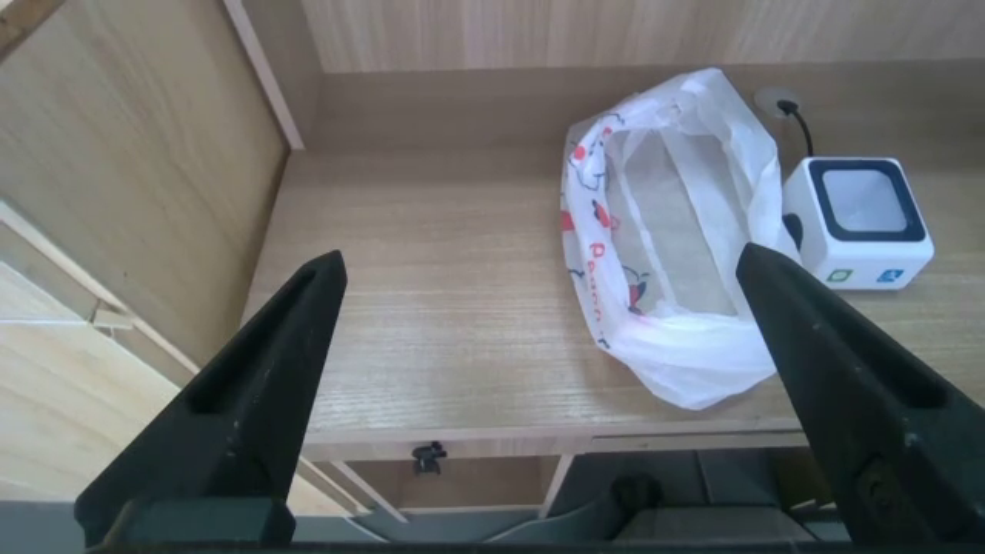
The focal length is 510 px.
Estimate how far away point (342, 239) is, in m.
0.517
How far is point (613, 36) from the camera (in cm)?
63.8
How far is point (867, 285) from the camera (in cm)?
47.2
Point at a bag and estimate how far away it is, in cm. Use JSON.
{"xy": [671, 199], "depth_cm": 53.9}
